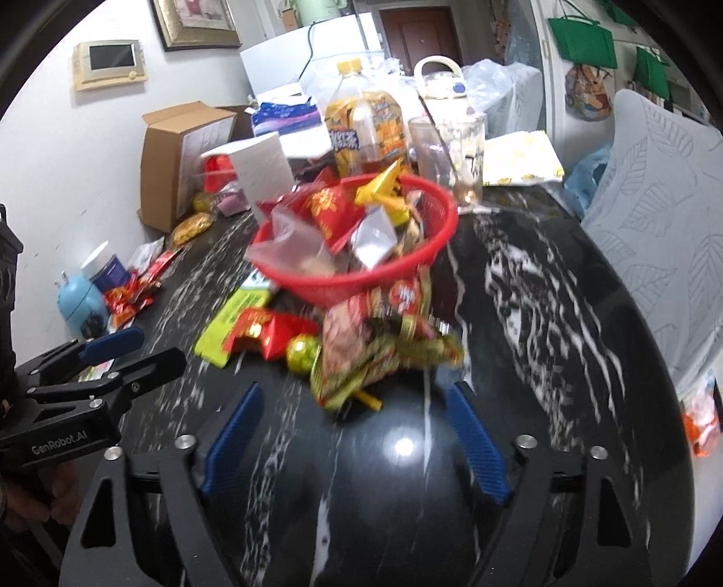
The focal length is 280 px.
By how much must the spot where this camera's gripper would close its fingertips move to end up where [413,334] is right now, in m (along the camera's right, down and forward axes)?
(0.029, -0.023, 0.011)

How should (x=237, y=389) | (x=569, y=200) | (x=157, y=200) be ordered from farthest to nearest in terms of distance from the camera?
1. (x=569, y=200)
2. (x=157, y=200)
3. (x=237, y=389)

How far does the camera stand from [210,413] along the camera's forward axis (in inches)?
7.45

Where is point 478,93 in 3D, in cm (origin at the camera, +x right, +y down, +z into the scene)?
(26.3, -46.0, 42.0)

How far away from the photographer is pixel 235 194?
0.459 meters

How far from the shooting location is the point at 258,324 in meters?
0.209

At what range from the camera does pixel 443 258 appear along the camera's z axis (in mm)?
251

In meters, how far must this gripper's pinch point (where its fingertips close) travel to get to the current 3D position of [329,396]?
0.034

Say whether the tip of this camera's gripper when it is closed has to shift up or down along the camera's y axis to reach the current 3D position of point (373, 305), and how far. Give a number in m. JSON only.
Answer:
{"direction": "up", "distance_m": 0.038}

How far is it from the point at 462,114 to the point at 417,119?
171mm

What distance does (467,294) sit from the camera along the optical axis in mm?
214

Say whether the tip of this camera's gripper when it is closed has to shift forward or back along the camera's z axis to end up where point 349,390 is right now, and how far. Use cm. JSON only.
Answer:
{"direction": "forward", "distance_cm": 2.6}

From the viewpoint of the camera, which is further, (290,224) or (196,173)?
(196,173)

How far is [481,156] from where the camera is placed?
0.246 m

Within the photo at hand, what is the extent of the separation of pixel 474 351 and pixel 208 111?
0.697 meters

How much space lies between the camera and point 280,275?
187 mm

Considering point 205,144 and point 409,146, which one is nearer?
point 409,146

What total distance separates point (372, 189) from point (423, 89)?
0.321m

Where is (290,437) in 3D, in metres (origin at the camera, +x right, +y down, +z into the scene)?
(-0.043, 0.085, 0.165)

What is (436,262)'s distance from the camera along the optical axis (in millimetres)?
249

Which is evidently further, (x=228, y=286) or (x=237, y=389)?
(x=228, y=286)

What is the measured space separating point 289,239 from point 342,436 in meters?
0.144

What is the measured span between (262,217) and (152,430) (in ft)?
1.003

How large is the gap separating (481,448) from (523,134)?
0.433 m

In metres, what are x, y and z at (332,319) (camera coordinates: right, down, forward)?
(-0.013, 0.007, 0.163)

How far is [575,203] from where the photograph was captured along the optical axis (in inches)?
44.06

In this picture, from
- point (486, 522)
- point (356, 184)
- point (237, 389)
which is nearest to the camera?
point (486, 522)
